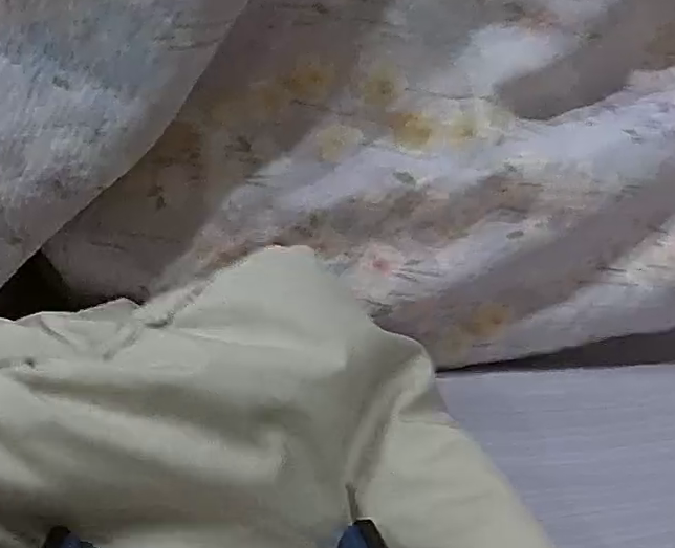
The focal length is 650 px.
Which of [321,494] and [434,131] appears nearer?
[321,494]

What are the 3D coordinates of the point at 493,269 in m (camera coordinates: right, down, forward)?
(0.040, -0.002, 0.164)

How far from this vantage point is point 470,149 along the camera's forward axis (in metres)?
0.15

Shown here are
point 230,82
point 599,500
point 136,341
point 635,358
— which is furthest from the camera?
point 635,358

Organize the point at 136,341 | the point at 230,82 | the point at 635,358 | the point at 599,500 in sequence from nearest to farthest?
1. the point at 136,341
2. the point at 230,82
3. the point at 599,500
4. the point at 635,358

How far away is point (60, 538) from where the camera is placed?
0.10m

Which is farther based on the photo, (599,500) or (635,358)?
(635,358)

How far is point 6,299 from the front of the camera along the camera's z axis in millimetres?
146

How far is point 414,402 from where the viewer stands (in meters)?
0.14

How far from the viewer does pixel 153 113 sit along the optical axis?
0.423ft

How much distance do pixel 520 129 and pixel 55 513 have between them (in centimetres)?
13.7

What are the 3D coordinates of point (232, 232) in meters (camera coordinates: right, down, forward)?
(-0.025, -0.010, 0.154)

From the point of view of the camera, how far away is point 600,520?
161 mm

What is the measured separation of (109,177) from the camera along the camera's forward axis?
0.432 feet

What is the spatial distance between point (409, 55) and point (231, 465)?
0.10 metres

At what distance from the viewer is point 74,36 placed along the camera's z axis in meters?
0.12

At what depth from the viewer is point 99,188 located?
0.13 meters

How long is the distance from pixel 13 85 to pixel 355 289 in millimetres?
93

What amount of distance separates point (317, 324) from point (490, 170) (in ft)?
0.21

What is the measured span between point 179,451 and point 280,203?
0.230 feet

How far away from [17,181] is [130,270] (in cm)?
4.0

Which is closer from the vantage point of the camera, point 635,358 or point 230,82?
point 230,82

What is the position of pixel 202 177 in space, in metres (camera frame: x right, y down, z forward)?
(-0.031, -0.023, 0.149)
